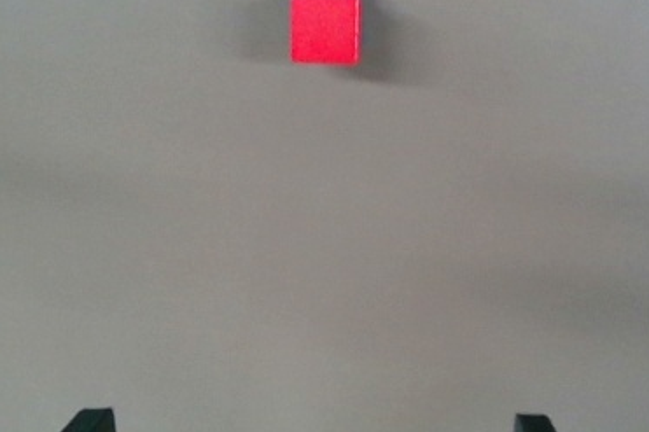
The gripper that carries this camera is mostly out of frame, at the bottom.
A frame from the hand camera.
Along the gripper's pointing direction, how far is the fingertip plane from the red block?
The red block: 34.6 cm.
